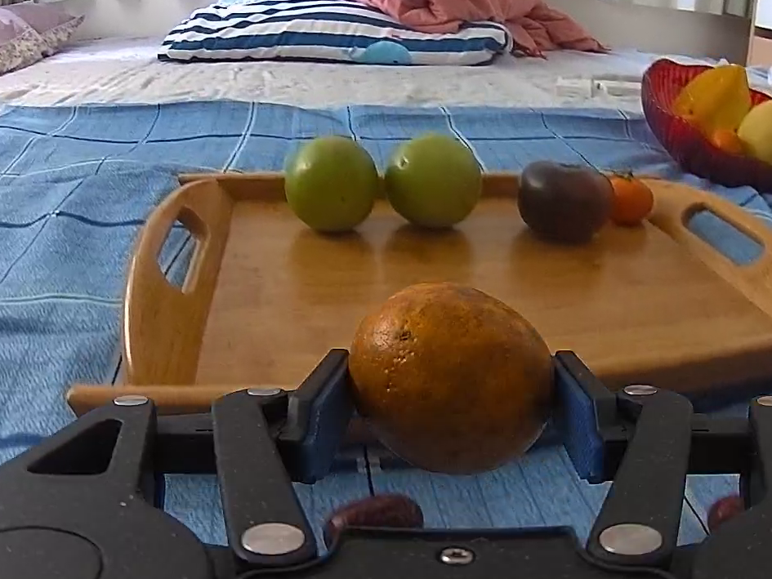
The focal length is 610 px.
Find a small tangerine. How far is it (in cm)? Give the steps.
Position in the image: (631, 199)
Endpoints: (630, 175), (634, 226)
Size in pixels = √((634 − 630)² + (226 − 175)²) = 51 px
Physical size ≈ 3.6 cm
Depth = focal length × physical size ÷ size in pixels = 610 × 3.6 ÷ 51 = 43.1 cm
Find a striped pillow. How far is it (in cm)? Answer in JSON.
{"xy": [336, 40], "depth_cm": 111.7}
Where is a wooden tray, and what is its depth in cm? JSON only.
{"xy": [622, 322], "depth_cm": 30.2}
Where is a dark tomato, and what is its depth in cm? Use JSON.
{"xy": [561, 201], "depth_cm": 37.2}
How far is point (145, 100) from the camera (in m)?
0.767
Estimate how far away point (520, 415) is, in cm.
12.4
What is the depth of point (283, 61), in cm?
111.6
